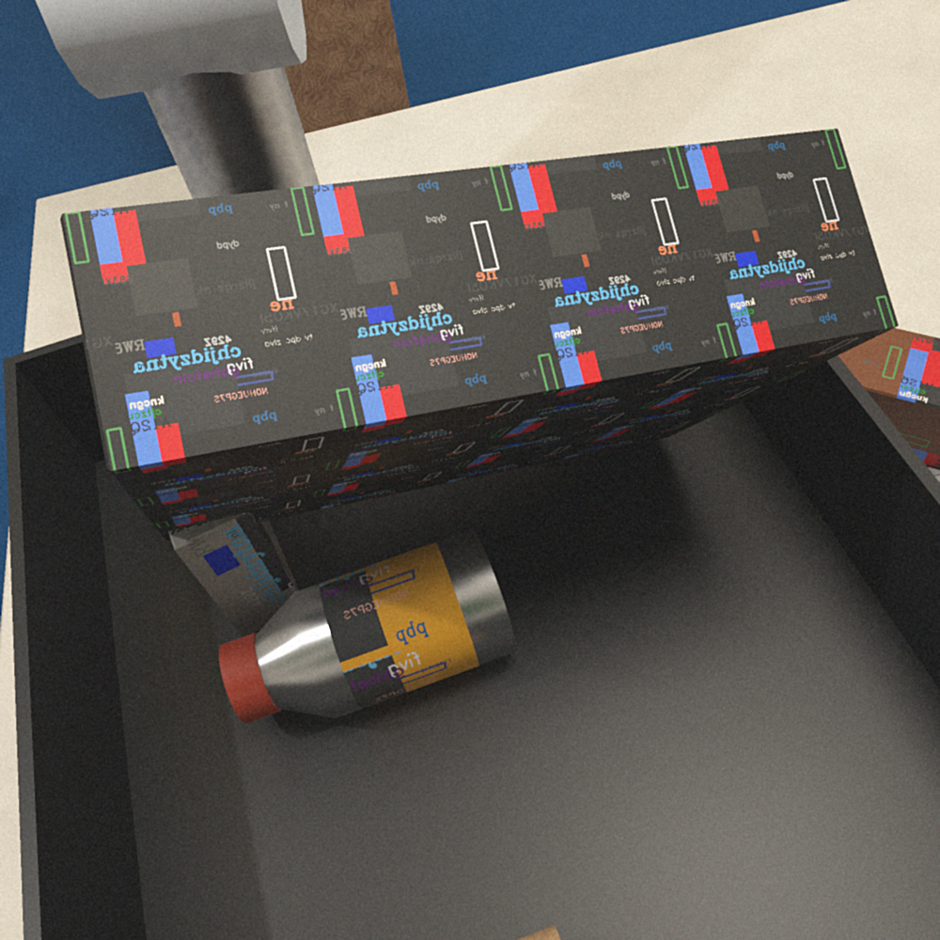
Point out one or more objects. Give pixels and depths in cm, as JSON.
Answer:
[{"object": "bottle", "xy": [372, 634], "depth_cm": 31.2}]

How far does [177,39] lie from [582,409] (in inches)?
8.04

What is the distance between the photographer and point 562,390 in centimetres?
23.0

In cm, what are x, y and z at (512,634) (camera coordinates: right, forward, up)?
(1.5, 32.1, -5.8)

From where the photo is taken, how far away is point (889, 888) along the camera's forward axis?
29.1 centimetres

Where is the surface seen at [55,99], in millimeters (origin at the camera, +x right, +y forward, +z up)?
(-1075, 2348, 963)

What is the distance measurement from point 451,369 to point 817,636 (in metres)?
0.201

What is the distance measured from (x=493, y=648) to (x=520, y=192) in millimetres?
162

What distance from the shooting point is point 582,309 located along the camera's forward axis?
0.232 metres

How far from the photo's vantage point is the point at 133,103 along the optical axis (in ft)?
7.517

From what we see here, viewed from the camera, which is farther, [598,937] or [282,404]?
[598,937]

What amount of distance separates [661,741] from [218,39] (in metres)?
0.300

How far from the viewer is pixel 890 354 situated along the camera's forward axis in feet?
1.208

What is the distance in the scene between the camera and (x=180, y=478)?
22.5 centimetres

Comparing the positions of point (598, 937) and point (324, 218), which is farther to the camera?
point (598, 937)

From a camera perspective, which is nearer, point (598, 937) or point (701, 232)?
point (701, 232)

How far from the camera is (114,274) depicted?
206 mm

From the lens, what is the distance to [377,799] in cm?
32.6
